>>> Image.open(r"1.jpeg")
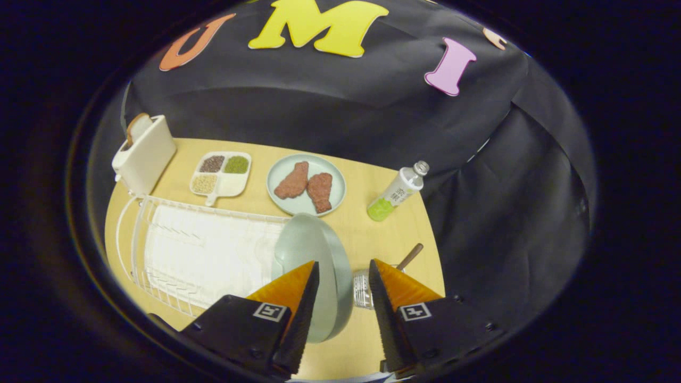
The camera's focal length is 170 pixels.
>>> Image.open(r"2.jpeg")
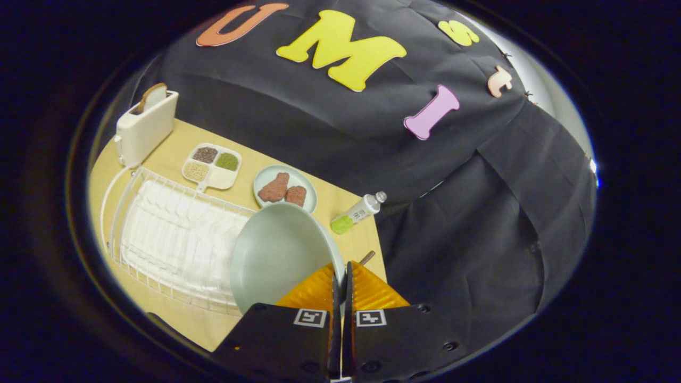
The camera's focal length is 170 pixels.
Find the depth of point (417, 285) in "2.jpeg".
The depth is 74.7 cm.
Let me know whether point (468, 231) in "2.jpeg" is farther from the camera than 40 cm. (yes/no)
Yes.
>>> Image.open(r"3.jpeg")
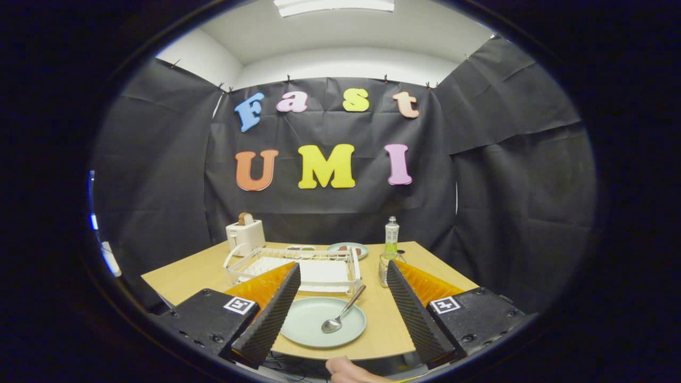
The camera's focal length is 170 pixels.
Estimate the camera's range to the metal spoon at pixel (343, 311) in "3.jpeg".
It's roughly 29.5 cm from the lens.
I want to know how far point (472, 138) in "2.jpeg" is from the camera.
64.4 cm from the camera.
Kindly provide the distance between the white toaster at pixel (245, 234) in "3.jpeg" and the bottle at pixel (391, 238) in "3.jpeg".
Roughly 62.2 cm.
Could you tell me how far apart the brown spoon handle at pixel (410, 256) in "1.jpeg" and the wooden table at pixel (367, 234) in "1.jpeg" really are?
About 17.8 cm apart.
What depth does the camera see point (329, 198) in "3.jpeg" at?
Roughly 100.1 cm.
